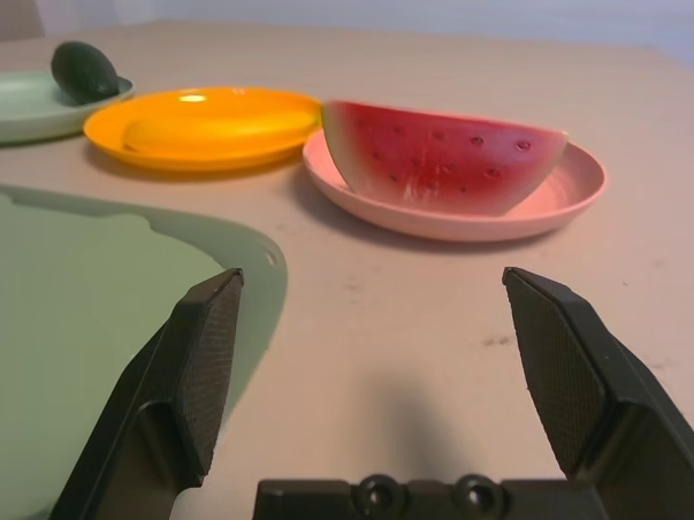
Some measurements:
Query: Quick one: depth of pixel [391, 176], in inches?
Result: 10.0 in
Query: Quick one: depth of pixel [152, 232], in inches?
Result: 10.0 in
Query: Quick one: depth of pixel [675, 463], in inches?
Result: 2.7 in
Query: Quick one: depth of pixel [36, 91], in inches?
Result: 18.0 in
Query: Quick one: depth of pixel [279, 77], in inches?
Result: 22.2 in
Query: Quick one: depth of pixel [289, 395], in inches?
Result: 6.5 in
